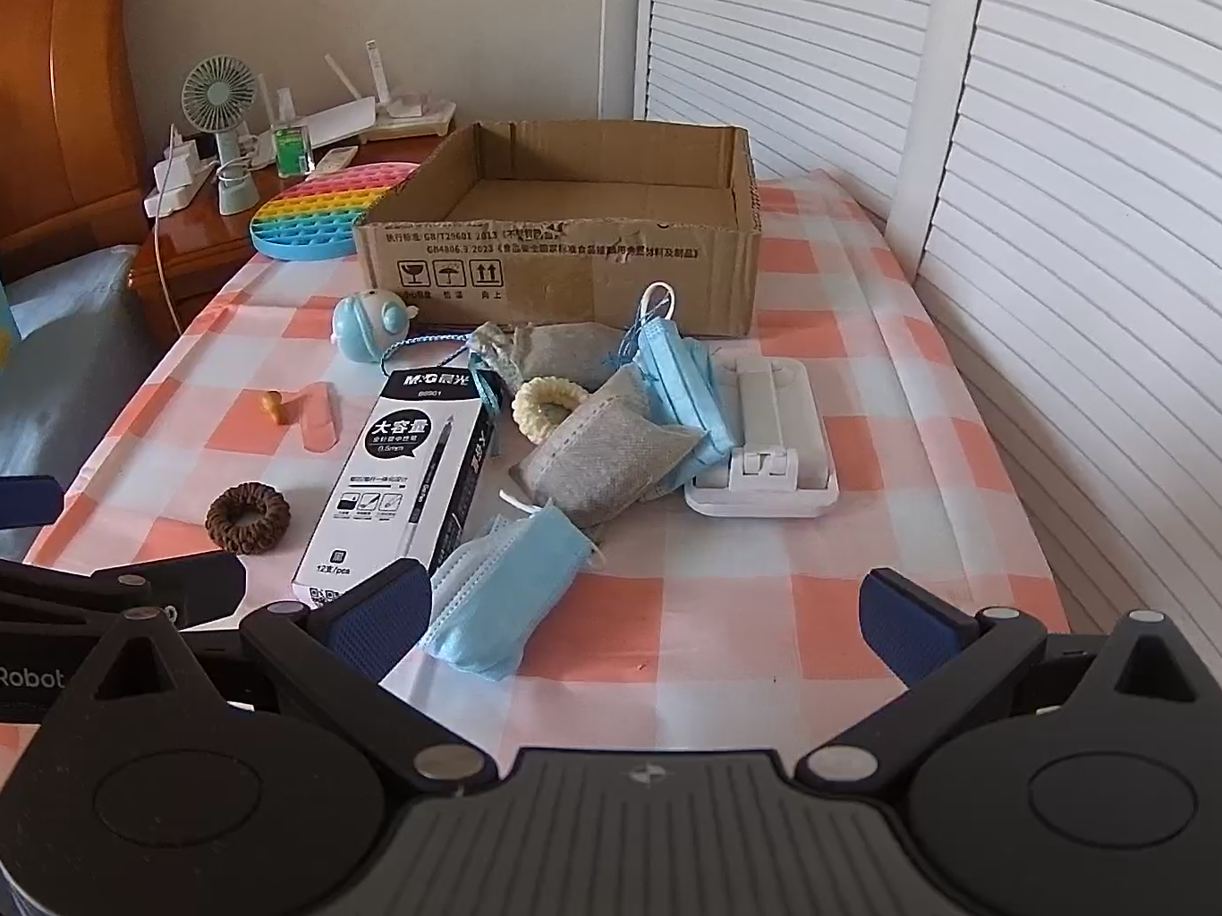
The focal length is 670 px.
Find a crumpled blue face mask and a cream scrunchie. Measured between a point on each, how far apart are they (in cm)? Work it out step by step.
Crumpled blue face mask: pixel (504, 592), depth ≈ 23.9 cm
Cream scrunchie: pixel (544, 405), depth ≈ 34.5 cm
Offset across the image ≈ 7.1 cm
Depth offset = 34.5 - 23.9 = 10.6 cm
Straight-line distance = √(offset across the image² + depth offset²) = √(7.1² + 10.6²) = 12.8 cm
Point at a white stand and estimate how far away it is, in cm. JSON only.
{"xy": [774, 449], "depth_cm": 30.7}
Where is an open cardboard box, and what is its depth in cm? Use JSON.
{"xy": [572, 262], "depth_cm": 39.1}
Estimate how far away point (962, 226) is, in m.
0.480
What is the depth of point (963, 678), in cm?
6.8
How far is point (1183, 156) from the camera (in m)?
0.276
